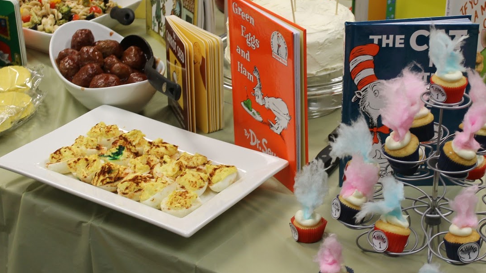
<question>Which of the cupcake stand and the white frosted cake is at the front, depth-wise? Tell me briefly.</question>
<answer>Should be the cupcake stand.</answer>
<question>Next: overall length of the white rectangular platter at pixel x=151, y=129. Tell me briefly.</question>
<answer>41 cm.</answer>
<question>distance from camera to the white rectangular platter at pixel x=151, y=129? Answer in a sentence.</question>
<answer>The camera is 158 cm from the white rectangular platter at pixel x=151, y=129.</answer>
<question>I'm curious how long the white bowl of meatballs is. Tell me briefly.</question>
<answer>Probably 19 cm.</answer>
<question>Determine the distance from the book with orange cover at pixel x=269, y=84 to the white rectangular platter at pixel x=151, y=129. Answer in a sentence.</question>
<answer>That's roughly 23 cm.</answer>
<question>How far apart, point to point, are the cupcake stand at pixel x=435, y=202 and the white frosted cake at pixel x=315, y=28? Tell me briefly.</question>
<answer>Around 40 cm, point to point.</answer>
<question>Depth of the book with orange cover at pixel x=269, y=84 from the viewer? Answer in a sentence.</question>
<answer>Its depth is about 147 cm.</answer>
